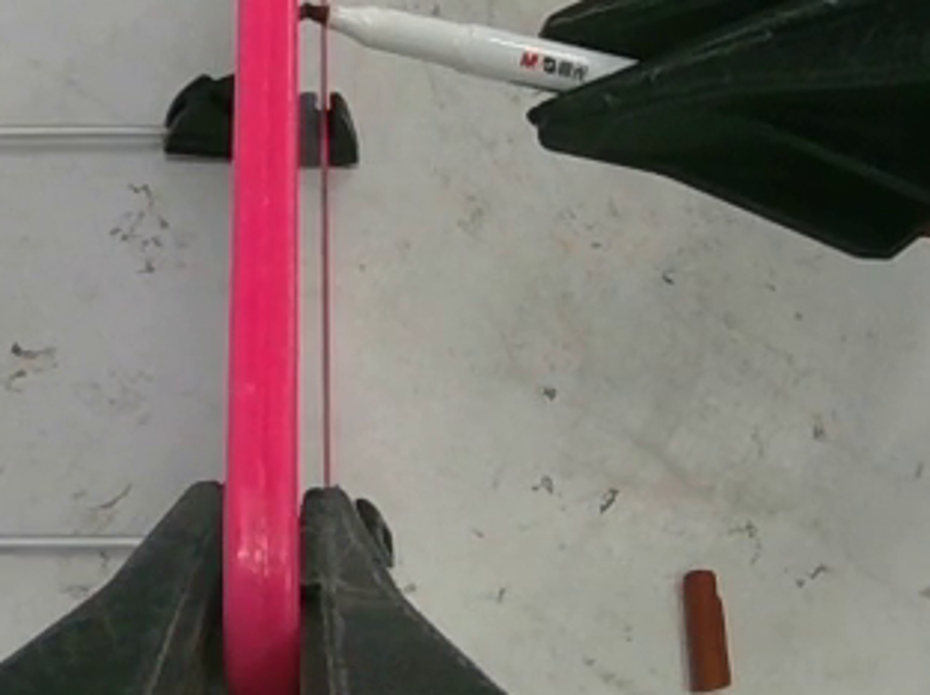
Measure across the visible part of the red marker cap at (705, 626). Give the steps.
Real span ≈ 4.1 cm
Endpoints: (700, 570), (711, 691)
Apparent span = sqrt((711 - 700)^2 + (691 - 570)^2) = 121 px
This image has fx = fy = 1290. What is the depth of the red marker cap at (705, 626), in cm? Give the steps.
Depth = focal length * real span / apparent span = 1290 * 4.1 / 121 = 43.7 cm
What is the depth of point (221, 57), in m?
0.508
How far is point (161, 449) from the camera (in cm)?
42.8
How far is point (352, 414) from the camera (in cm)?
44.9
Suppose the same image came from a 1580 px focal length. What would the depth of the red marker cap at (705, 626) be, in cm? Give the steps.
Depth = focal length * real span / apparent span = 1580 * 4.1 / 121 = 53.5 cm
